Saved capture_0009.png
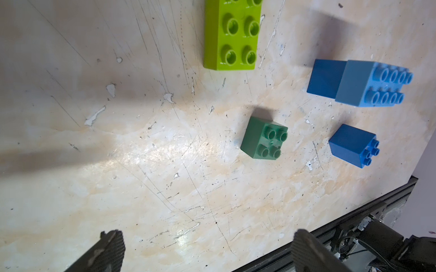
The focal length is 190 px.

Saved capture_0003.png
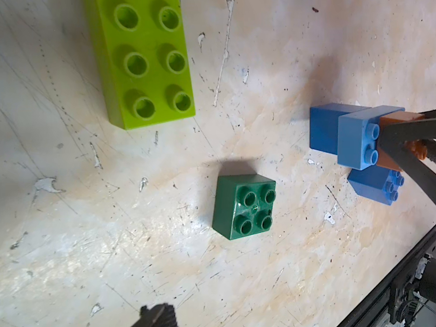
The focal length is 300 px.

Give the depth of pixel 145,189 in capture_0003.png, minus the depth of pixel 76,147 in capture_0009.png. 2.2 inches
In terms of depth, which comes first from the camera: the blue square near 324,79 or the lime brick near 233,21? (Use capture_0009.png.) The lime brick
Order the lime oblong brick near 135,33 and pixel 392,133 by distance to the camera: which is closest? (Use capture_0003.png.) The lime oblong brick near 135,33
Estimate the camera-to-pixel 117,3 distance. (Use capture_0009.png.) 3.9 inches
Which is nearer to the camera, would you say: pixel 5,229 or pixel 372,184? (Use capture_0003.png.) Pixel 5,229
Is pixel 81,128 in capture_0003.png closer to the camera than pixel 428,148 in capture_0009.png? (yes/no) Yes
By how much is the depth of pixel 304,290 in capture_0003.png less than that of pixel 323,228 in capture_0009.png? 3.9 inches
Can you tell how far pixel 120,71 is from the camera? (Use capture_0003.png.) 5.1 inches
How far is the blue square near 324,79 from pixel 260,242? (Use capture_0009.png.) 8.2 inches
